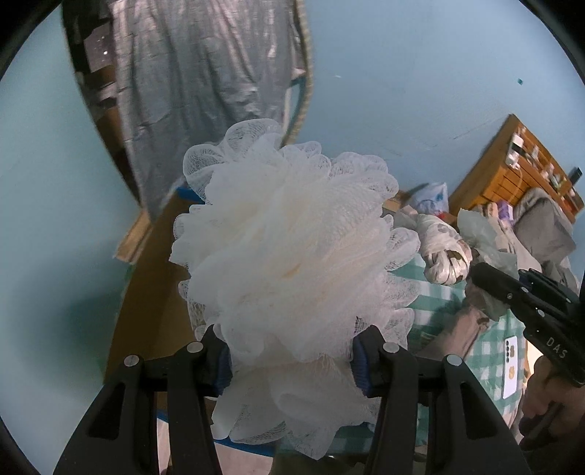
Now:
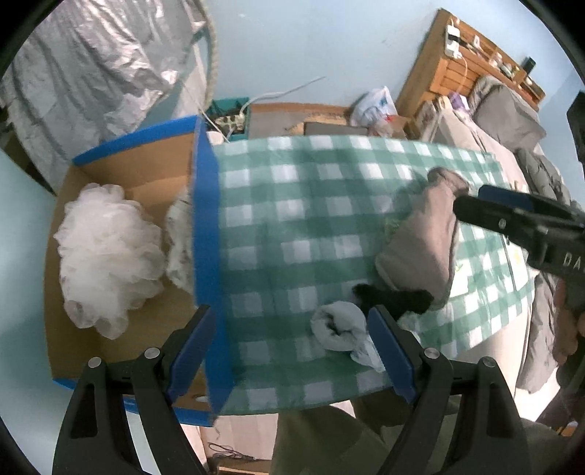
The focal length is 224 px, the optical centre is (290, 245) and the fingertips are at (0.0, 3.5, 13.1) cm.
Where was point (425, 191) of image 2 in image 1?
[456, 316]
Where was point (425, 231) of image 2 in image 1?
[447, 347]
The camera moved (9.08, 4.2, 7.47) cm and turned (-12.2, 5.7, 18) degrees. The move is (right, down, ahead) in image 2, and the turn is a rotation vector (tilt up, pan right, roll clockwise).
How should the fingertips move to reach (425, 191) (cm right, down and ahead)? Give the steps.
Match in image 1: (456, 316)
Lens distortion: too large to triangulate
Depth ≈ 26.4 cm
Right of the camera ≈ 18.6 cm
Down from the camera ≈ -7.4 cm
From the fingertips = (right, down, depth) - fingertips = (18.6, -7.4, 26.4) - (0.0, 3.5, 13.1) = (18.6, -10.9, 13.3) cm
Between the fingers? no
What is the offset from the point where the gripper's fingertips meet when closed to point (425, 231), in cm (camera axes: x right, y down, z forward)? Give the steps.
Match in image 1: (447, 347)
Lens distortion: too large to triangulate
Depth ≈ 24.3 cm
Right of the camera ≈ 16.8 cm
Down from the camera ≈ -1.7 cm
From the fingertips = (right, down, depth) - fingertips = (16.8, -1.7, 24.3) - (0.0, 3.5, 13.1) = (16.8, -5.2, 11.2) cm
Between the fingers? no
